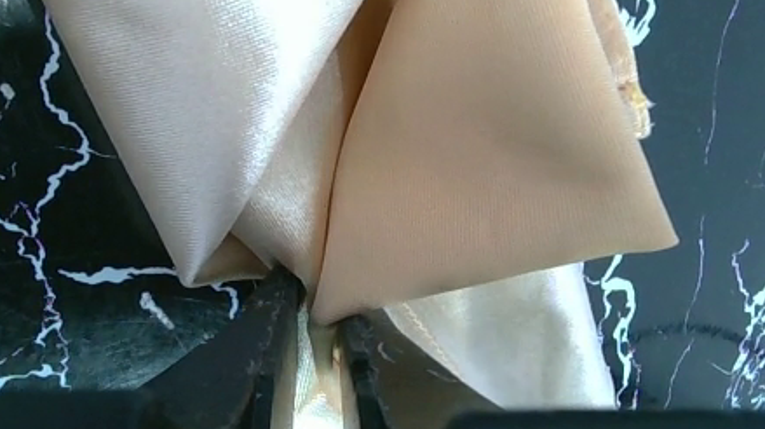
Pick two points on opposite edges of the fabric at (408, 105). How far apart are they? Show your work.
Physical span ≈ 10.4 cm
Edges: (145, 200), (622, 29)
Apparent span = √((622 - 145)² + (200 - 29)²) = 507 px
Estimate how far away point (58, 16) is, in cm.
10.5
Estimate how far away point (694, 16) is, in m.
0.20
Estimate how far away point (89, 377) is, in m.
0.14
